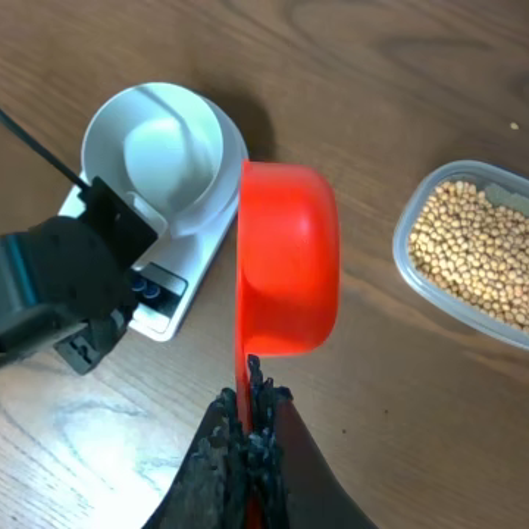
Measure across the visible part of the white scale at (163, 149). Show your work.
Real span ≈ 13.4 cm
Edges: (83, 171), (221, 240)
Span in the image = √((221 - 83)² + (240 - 171)²) = 154 px
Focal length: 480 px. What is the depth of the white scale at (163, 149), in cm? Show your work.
Distance = focal length · real span / span in the image = 480 · 13.4 / 154 = 41.8 cm
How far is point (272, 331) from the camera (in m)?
0.10
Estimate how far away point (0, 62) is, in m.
0.52
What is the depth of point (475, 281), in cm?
38.0
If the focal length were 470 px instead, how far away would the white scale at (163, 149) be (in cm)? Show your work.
Distance = focal length · real span / span in the image = 470 · 13.4 / 154 = 40.9 cm
